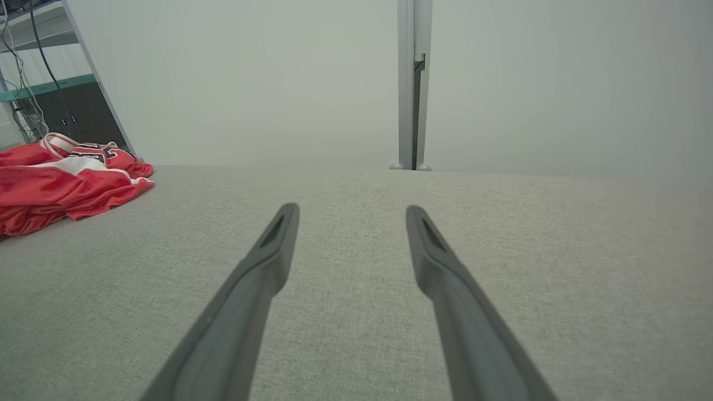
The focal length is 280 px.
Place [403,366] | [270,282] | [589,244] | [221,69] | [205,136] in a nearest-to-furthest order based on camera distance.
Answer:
[270,282] → [403,366] → [589,244] → [221,69] → [205,136]

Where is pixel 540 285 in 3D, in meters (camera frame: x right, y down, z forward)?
(0.142, 0.068, 0.206)

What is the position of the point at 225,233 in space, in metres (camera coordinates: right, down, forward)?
(-0.143, 0.040, 0.296)

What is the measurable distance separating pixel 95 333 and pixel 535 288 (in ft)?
1.13

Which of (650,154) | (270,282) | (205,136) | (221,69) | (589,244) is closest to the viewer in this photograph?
(270,282)

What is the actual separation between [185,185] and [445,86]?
1.786 ft

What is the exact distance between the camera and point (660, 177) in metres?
0.55

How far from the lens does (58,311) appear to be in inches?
8.80

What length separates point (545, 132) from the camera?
581 mm

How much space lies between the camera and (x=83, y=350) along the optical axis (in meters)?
0.19

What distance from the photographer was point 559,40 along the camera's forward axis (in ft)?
1.63

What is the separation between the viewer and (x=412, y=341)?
179 mm

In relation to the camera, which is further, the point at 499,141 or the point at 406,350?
the point at 499,141

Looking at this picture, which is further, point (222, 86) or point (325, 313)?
point (222, 86)

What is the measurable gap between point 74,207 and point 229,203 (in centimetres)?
22.4

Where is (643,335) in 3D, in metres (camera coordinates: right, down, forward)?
(0.187, 0.090, 0.165)

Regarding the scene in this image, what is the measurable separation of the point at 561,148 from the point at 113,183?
2.754 ft

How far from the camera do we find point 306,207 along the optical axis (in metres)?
0.33

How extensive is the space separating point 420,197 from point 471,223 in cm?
7.2

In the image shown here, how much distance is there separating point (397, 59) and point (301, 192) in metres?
0.41

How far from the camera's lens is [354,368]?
168 millimetres

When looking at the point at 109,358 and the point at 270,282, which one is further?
the point at 109,358

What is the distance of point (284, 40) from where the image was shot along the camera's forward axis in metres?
0.64
